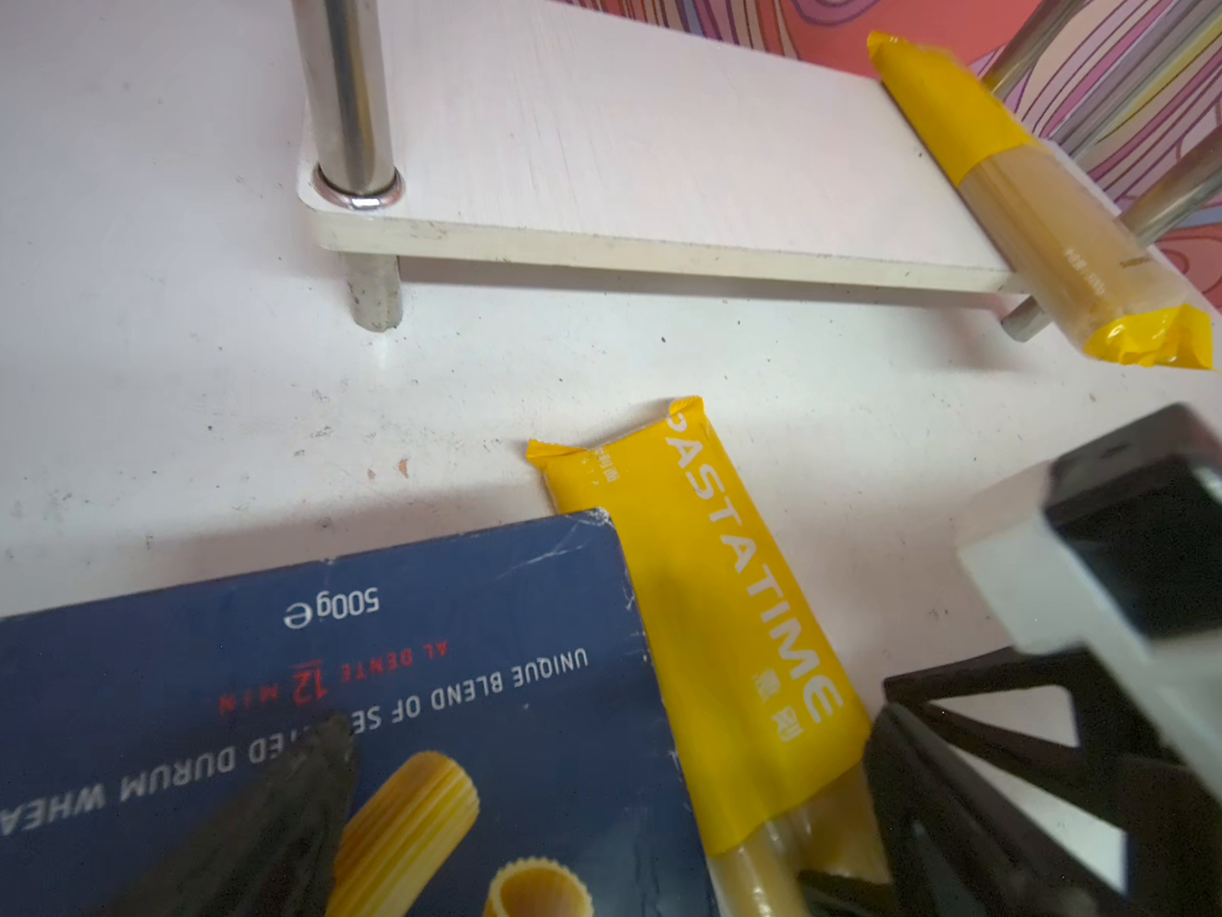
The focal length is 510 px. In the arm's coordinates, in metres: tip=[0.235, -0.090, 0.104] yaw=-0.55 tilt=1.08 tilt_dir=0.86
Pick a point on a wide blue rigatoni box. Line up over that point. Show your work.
Wide blue rigatoni box: at (82, 724)
Where the gripper would land: (574, 758)
Error right in the picture ≈ -0.093 m
Error up in the picture ≈ 0.004 m
Picture right, in the arm's axes = (cos(yaw), sin(yaw)) = (cos(-0.55), sin(-0.55)) = (0.853, -0.523)
Picture up, in the arm's axes = (-sin(yaw), cos(yaw)) = (0.523, 0.853)
Move = error right × picture right + error up × picture up = -0.093 × (0.853, -0.523) + 0.004 × (0.523, 0.853) = (-0.077, 0.052) m
New position = tip + move = (0.235, -0.090) + (-0.077, 0.052) = (0.158, -0.038) m
Length of the move = √((-0.077)² + 0.052²) = 0.093 m
Lined up before moving (within 0.02 m)? 0.093 ≥ 0.02, so no
